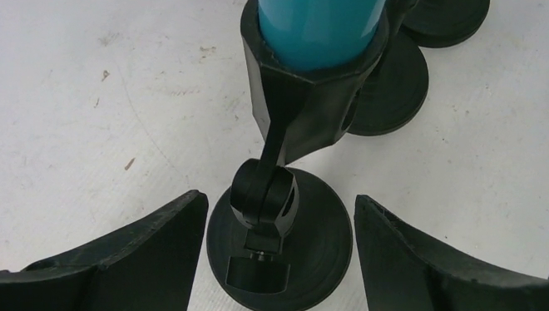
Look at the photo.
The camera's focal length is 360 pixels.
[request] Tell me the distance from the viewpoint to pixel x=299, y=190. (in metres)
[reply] 0.292 metres.
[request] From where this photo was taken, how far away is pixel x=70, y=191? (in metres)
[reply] 0.313 metres.
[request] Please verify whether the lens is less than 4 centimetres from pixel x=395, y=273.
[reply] No.
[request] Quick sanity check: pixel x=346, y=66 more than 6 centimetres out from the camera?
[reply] Yes.
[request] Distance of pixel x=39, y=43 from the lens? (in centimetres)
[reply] 35.6 centimetres.
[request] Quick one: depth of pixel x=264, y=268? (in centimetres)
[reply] 15.0 centimetres.
